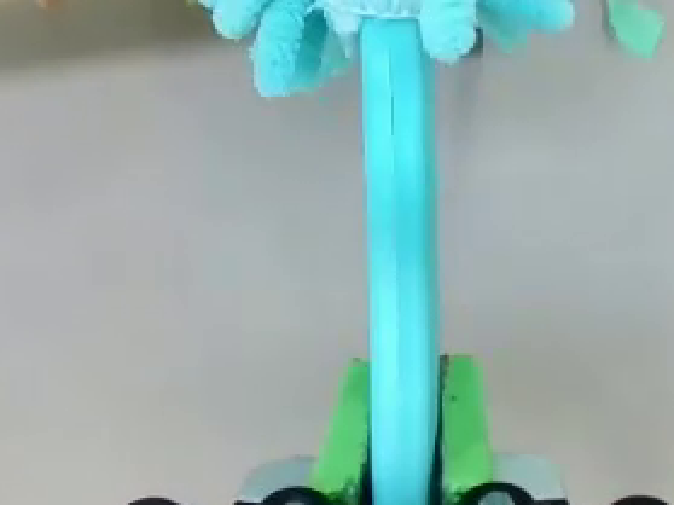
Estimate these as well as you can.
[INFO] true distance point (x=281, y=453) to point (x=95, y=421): 0.101 meters
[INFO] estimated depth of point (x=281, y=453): 0.418 meters
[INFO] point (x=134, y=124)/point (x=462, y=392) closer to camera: point (x=462, y=392)
